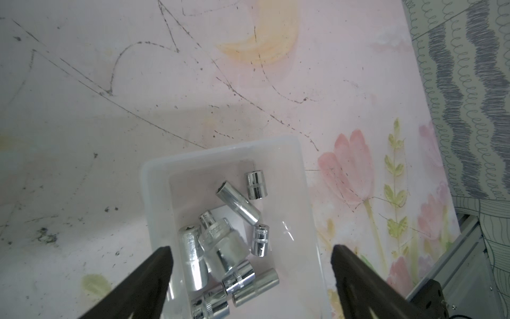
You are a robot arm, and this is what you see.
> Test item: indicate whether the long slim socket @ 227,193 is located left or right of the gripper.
left
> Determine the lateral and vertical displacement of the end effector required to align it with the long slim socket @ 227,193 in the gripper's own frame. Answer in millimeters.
left by 23 millimeters and down by 20 millimeters
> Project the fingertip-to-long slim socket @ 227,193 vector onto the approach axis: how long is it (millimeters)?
roughly 76 millimeters
